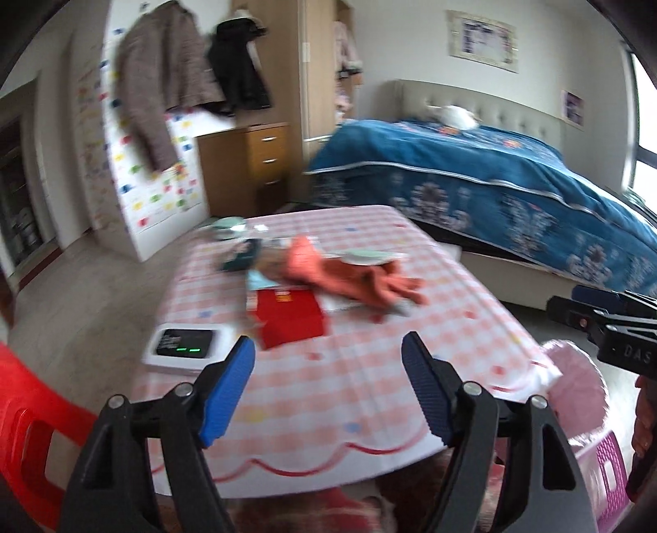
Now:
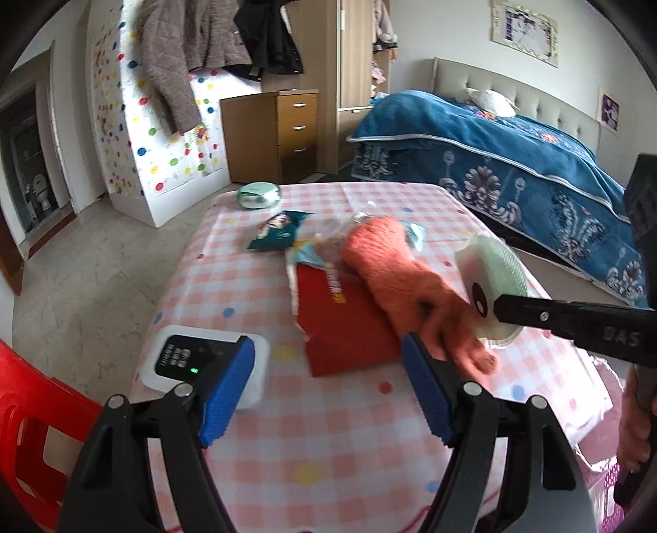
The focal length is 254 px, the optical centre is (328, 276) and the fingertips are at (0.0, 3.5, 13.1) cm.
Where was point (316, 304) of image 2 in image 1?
[268, 302]
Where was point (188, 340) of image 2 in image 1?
[179, 331]
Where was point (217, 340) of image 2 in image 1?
[200, 329]
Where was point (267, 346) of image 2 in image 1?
[233, 330]
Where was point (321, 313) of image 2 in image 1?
[273, 309]
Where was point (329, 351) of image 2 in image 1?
[276, 333]
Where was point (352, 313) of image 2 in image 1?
[294, 307]
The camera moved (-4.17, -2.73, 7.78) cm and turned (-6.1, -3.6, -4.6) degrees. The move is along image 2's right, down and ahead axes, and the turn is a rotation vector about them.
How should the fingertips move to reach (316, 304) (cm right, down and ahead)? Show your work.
Same point in image 1: (268, 302)
Lens distortion: small
Corrected for the turn = (268, 302) rotated by (6.1, 3.6, 4.6) degrees = (284, 271)
Disparity in y = 271 - 304 = -33 px
Pixels from centre = 271 - 276 = -5 px
Depth = (focal length · move down - pixels from centre · move ahead) / disparity = (254 · (-2.73) - (-5) · 7.78) / (-33) = (-693.42 - (-38.9)) / (-33) = -654.52 / (-33) = 19.8 cm
Right of the camera = (x - centre x) · depth / focal length = (316 - 328) · 19.8 / 254 = -0.9 cm
Down from the camera = (y - centre y) · depth / focal length = (304 - 276) · 19.8 / 254 = 2.2 cm
Offset = (right, down, depth) - fingertips = (-0.9, 2.2, 19.8) - (0.0, 3.5, 13.1) = (-0.9, -1.3, 6.7) cm
Is that point where the fingertips would close? no
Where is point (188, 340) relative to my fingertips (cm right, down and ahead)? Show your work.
Same point in image 1: (179, 331)
Lens distortion: large, but it mostly cancels out here
Corrected for the turn = (179, 331) rotated by (6.1, 3.6, 4.6) degrees = (199, 291)
Disparity in y = 291 - 340 = -49 px
Pixels from centre = 291 - 276 = 15 px
Depth = (focal length · move down - pixels from centre · move ahead) / disparity = (254 · (-2.73) - 15 · 7.78) / (-49) = (-693.42 - 116.7) / (-49) = -810.12 / (-49) = 16.5 cm
Right of the camera ≈ -10.4 cm
Down from the camera ≈ 4.8 cm
Offset = (right, down, depth) - fingertips = (-10.4, 4.8, 16.5) - (0.0, 3.5, 13.1) = (-10.4, 1.3, 3.4) cm
Is that point where the fingertips would close? no
